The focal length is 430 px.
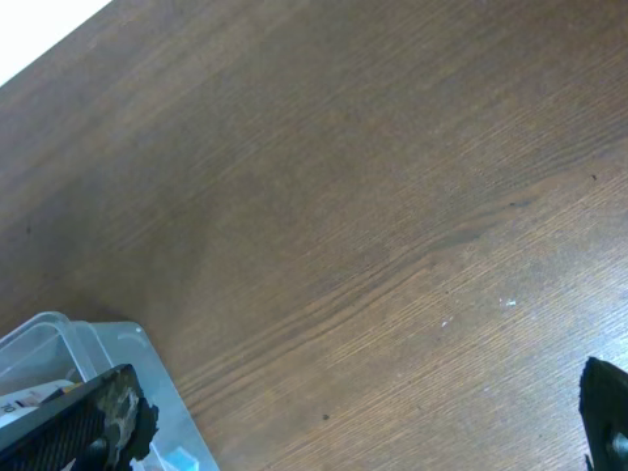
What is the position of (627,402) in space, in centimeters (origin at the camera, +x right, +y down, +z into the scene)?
(5.8, 3.1, 7.4)

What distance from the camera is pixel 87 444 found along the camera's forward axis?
7.8 centimetres

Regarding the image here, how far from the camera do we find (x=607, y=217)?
324 millimetres

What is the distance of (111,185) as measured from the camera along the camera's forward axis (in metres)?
0.44

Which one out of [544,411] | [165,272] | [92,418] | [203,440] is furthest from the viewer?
[165,272]

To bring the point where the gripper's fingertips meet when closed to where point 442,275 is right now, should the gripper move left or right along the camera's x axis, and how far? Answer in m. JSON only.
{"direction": "right", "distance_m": 0.102}

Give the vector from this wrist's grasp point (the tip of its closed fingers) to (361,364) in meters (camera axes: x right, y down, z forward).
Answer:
(0.034, 0.075, 0.265)

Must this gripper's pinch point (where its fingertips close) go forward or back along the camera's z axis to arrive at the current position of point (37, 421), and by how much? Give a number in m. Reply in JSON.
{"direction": "back", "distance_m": 0.021}

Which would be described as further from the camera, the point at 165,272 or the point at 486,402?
the point at 165,272

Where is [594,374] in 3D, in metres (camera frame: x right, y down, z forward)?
(0.059, 0.029, 0.085)

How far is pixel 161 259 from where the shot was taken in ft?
1.38

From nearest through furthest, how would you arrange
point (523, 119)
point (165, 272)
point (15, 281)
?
1. point (523, 119)
2. point (165, 272)
3. point (15, 281)

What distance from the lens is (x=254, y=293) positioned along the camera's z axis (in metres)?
0.39

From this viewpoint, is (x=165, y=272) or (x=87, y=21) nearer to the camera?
(x=165, y=272)

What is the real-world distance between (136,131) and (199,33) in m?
0.12

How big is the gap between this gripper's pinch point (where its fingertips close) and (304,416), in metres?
0.30

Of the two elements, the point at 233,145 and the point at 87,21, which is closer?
the point at 233,145

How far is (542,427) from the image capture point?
0.32 meters

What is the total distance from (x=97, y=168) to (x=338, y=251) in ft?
0.88

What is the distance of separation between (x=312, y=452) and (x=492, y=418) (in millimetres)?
153

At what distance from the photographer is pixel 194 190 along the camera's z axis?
42.0cm

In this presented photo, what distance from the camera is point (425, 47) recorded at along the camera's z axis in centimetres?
37.9

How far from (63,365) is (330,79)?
346 millimetres

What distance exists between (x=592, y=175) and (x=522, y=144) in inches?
2.38

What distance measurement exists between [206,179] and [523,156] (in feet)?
0.95

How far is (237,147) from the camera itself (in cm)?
41.4

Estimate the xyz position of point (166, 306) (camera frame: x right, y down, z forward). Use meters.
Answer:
(-0.138, 0.067, 0.412)
